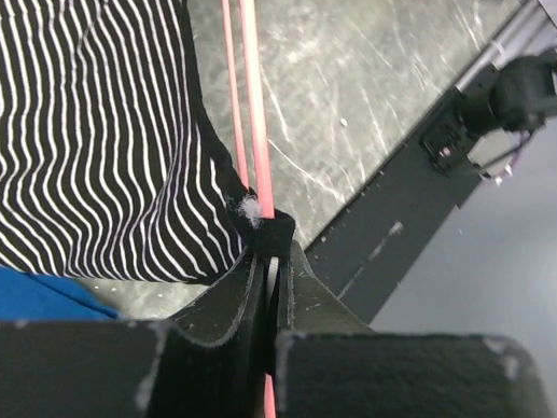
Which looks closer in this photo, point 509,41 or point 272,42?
point 272,42

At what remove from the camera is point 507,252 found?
0.611 m

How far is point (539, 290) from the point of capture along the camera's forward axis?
0.630 m

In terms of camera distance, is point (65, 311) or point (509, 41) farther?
point (509, 41)

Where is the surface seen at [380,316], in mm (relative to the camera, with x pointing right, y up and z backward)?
(127, -133, -521)

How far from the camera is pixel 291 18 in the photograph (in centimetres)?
51.6

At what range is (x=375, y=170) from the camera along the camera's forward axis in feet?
1.785

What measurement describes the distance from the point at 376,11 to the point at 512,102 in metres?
0.221

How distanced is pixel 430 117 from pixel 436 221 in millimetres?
146

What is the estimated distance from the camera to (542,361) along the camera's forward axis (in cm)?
62.0

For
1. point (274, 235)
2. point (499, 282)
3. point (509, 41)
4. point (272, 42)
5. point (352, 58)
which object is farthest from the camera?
point (509, 41)

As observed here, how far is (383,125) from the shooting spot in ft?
1.809

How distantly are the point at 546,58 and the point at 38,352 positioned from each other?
1.837 ft

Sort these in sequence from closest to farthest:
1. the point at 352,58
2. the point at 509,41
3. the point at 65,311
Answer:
the point at 65,311
the point at 352,58
the point at 509,41

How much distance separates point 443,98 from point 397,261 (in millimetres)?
250

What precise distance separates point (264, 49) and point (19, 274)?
34.6cm

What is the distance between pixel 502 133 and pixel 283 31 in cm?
36.6

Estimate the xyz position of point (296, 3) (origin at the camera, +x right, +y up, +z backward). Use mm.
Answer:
(23, 259, -521)

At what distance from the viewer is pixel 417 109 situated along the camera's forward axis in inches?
22.68

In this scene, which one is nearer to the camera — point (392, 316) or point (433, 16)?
point (392, 316)

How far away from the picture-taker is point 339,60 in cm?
53.7

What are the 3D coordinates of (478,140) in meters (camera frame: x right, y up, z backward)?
(0.291, 0.099, -0.595)

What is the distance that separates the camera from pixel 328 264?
0.500m
